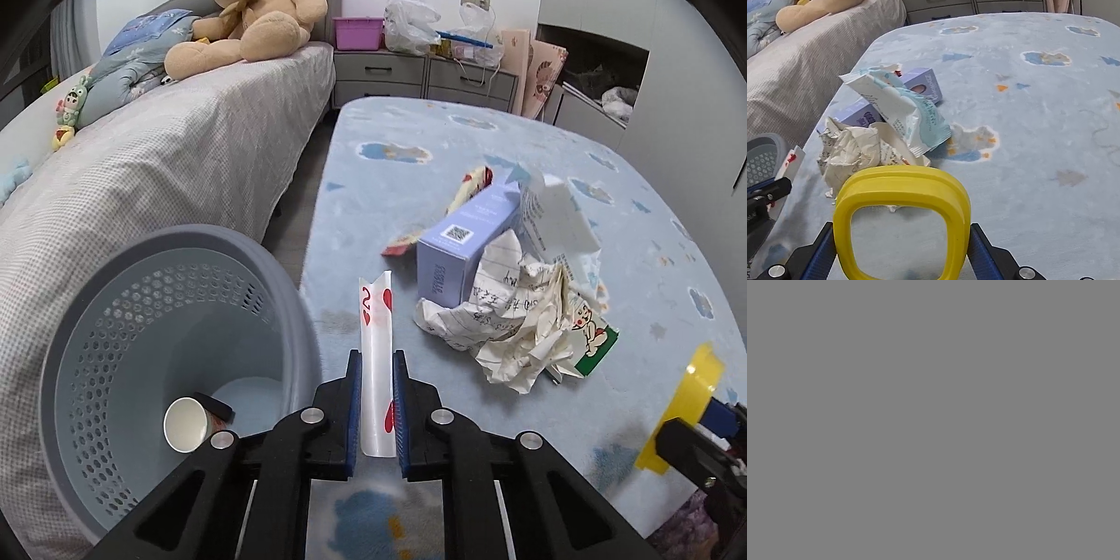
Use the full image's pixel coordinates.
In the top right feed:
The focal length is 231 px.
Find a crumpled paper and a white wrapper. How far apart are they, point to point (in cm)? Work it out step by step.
Crumpled paper: at (853, 152), depth ≈ 18.8 cm
White wrapper: at (902, 112), depth ≈ 20.1 cm
Offset across the image ≈ 5.5 cm
Depth offset = 20.1 - 18.8 = 1.3 cm
Straight-line distance = √(offset across the image² + depth offset²) = √(5.5² + 1.3²) = 5.7 cm
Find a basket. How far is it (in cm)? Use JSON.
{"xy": [752, 160], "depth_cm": 39.2}
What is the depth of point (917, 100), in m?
0.192
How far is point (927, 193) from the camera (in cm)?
9.1
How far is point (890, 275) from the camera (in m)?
0.167
